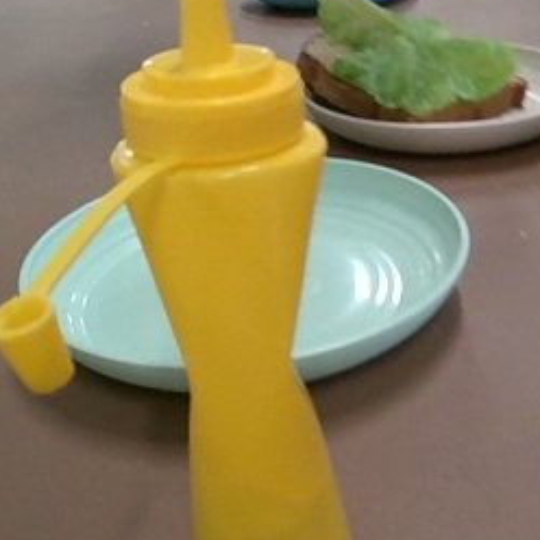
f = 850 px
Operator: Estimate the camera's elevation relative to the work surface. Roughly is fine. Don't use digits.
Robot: Twenty centimetres
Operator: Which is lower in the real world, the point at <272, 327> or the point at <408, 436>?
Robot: The point at <408, 436>
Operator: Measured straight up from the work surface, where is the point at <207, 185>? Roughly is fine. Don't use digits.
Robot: Thirteen centimetres
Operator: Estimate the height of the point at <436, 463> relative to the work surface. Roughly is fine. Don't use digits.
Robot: Zero centimetres
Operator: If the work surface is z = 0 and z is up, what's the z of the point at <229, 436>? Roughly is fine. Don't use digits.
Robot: Six centimetres
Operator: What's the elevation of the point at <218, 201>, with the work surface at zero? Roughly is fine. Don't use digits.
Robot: Thirteen centimetres
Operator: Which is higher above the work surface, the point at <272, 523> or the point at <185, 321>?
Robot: The point at <185, 321>
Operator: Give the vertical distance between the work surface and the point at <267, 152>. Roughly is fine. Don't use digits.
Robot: Thirteen centimetres
